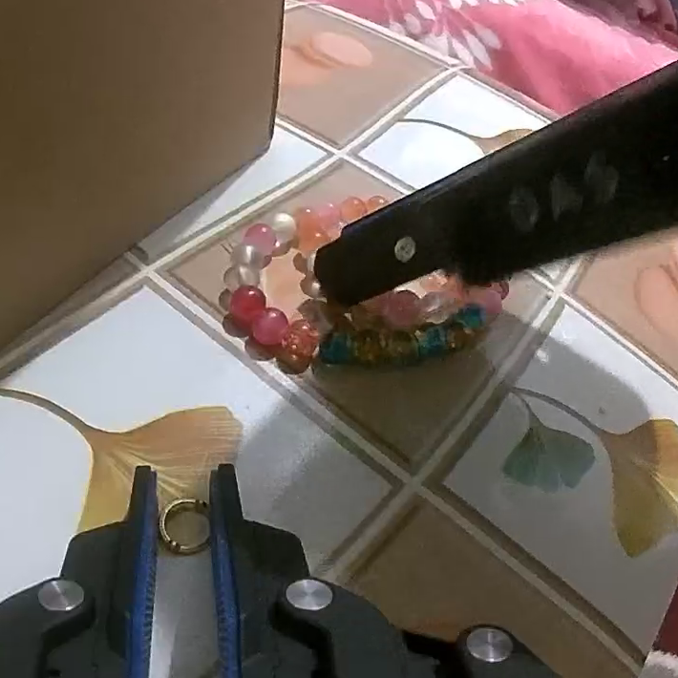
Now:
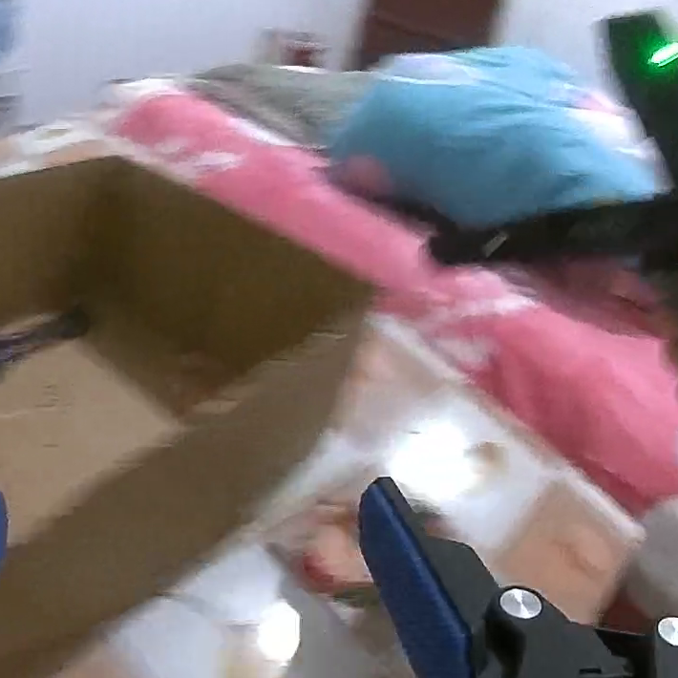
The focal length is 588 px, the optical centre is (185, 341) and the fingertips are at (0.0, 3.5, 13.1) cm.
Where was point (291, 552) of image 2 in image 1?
[205, 281]
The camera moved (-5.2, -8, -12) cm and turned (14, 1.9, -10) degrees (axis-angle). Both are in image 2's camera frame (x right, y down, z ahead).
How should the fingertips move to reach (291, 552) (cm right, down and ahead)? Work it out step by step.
Match in image 1: (205, 281)
Lens distortion: too large to triangulate
Depth by eye ~ 28.8 cm
Right of the camera ~ 5.5 cm
Down from the camera ~ 11.0 cm
Offset = (right, down, depth) - fingertips = (5.5, 11.0, 28.8) - (0.0, 3.5, 13.1) = (5.5, 7.5, 15.7) cm
Would closing now pinch that exact spot? no
